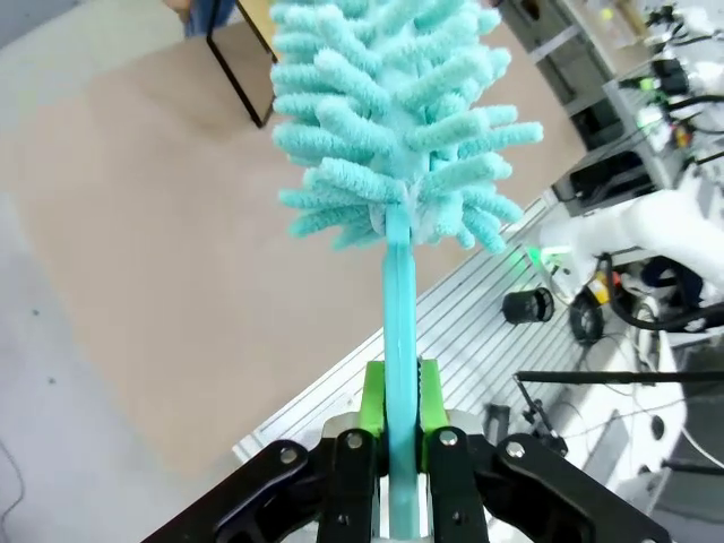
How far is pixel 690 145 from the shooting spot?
5.802 ft

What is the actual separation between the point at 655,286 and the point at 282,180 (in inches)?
97.00

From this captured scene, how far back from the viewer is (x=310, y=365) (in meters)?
0.602

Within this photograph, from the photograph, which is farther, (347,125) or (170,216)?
(170,216)

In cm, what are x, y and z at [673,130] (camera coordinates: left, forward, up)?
(-162.8, 161.8, 77.6)

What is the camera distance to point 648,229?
720 mm

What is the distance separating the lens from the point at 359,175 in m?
0.112

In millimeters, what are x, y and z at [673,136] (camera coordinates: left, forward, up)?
(-1630, 1629, 747)

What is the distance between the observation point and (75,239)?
0.478m

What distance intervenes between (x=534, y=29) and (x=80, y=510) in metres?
3.652

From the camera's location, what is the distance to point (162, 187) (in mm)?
541

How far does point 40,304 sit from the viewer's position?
1088 millimetres

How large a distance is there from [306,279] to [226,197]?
0.570 feet

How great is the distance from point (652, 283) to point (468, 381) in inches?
77.09

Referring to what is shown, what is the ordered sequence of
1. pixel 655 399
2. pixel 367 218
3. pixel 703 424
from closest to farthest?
pixel 367 218
pixel 655 399
pixel 703 424

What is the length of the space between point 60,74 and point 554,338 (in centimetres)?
188.0

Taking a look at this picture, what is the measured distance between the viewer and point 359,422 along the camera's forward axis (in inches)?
4.44

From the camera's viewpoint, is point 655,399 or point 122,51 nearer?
point 655,399

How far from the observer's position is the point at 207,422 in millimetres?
527

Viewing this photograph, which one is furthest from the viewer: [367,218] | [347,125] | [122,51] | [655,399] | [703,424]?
[703,424]

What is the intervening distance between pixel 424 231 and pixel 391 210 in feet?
0.038

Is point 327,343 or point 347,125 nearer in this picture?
point 347,125

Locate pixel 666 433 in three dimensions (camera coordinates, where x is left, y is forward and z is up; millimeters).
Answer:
(-1067, 1090, -550)
